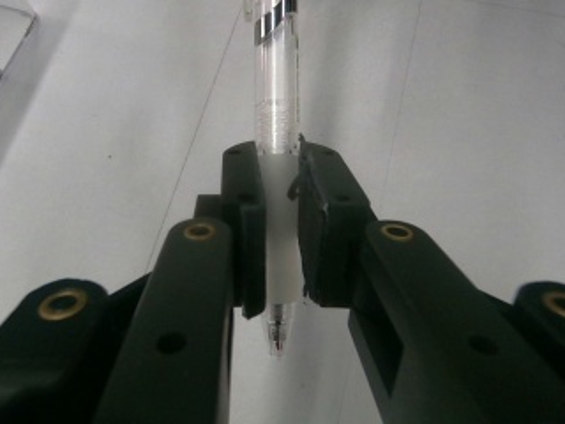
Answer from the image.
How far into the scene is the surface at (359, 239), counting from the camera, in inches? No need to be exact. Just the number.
3
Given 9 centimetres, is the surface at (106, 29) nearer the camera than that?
no
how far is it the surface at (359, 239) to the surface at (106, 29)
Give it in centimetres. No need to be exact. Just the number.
19
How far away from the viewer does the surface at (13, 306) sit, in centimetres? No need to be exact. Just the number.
16
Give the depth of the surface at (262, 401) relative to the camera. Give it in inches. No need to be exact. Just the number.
6
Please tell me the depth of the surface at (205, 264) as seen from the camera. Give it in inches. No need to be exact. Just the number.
3
